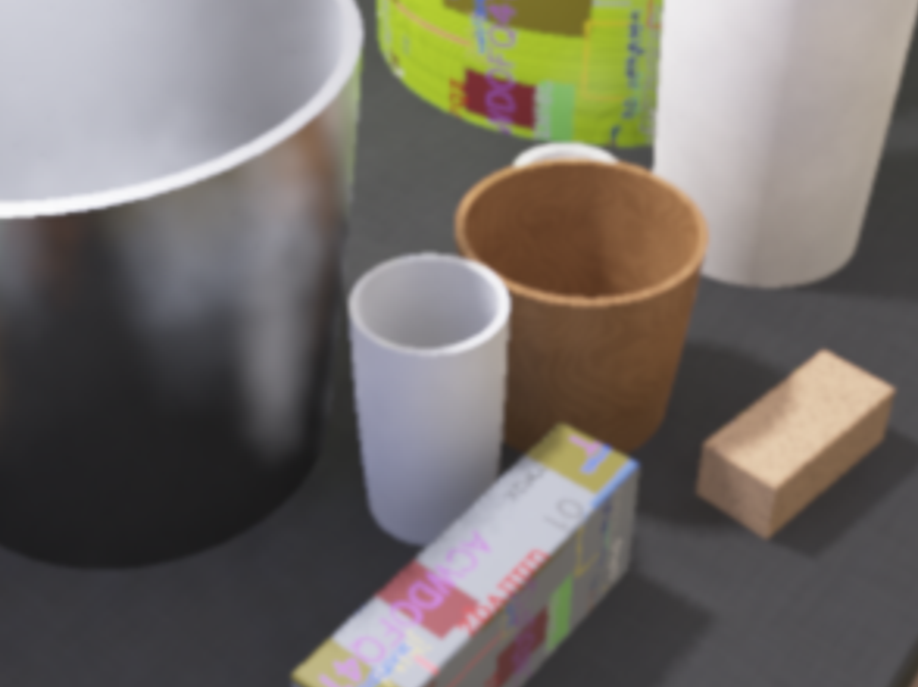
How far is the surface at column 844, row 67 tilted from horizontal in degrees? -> 88
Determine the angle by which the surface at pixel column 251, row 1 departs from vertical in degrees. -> 5
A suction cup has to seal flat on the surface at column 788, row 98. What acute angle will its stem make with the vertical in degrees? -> 88
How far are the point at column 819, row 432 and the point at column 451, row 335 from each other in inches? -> 5.2
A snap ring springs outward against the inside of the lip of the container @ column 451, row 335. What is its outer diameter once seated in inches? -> 1.8
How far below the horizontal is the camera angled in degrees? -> 41
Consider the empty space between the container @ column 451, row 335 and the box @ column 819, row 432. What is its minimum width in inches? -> 2.8
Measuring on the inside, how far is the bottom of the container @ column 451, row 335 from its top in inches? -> 3.3
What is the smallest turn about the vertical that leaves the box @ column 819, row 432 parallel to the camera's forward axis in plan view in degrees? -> 46
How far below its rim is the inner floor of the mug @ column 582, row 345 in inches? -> 3.0
